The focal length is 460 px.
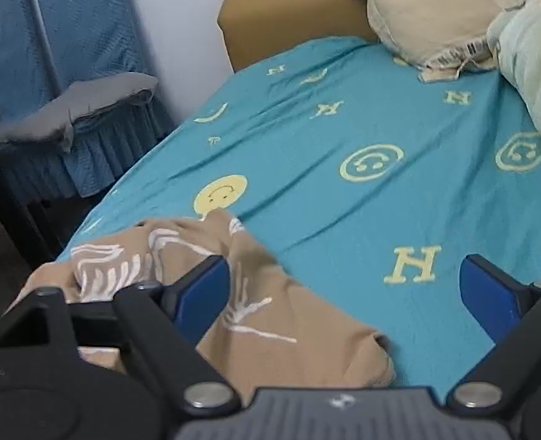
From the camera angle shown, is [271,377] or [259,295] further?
[259,295]

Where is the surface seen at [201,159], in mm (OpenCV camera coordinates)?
(-100, -86, 660)

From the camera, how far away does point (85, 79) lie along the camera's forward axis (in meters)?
1.38

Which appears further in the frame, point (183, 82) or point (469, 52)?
point (183, 82)

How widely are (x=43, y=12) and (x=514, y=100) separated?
1440mm

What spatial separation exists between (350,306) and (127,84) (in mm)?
1053

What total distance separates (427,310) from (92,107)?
1.00 m

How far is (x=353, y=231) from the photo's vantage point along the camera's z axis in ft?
1.46

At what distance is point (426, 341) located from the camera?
1.037 feet

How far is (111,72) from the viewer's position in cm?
134.3

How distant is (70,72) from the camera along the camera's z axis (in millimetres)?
1394

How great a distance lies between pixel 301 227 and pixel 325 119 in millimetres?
255

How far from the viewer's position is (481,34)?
0.68 m

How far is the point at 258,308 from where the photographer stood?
0.37 meters

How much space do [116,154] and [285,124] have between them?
25.61 inches

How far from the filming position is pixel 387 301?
35.7 cm

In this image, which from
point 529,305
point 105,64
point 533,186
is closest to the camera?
point 529,305

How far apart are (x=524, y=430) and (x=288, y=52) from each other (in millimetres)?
1023

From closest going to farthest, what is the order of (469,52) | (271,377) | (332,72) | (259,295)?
(271,377), (259,295), (469,52), (332,72)

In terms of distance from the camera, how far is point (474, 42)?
677mm

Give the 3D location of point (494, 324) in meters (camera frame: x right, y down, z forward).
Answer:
(0.056, 0.028, 0.106)

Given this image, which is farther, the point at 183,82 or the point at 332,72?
the point at 183,82

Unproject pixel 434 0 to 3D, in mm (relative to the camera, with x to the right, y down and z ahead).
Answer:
(283, -386, 713)
